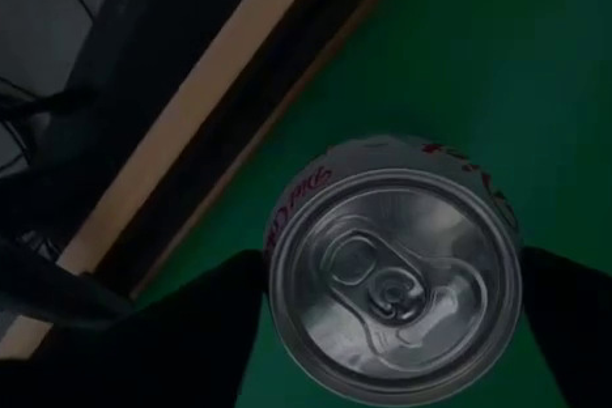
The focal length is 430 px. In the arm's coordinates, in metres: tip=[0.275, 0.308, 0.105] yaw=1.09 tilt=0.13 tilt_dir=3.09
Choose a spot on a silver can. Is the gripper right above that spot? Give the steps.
Silver can: at (391, 234)
Going straight down, the gripper lands at: (388, 269)
Error right in the picture ≈ 0.001 m
Error up in the picture ≈ 0.012 m
Picture right, in the arm's axes = (cos(yaw), sin(yaw)) = (cos(1.09), sin(1.09)) = (0.462, 0.887)
Picture up, in the arm's axes = (-sin(yaw), cos(yaw)) = (-0.887, 0.462)
Move = error right × picture right + error up × picture up = 0.001 × (0.462, 0.887) + 0.012 × (-0.887, 0.462) = (-0.010, 0.006) m
Goal = tip + move = (0.275, 0.308) + (-0.010, 0.006) = (0.265, 0.314) m
Distance to move = √((-0.010)² + 0.006²) = 0.012 m
Lined up (within 0.02 m)? 0.012 < 0.02, so yes
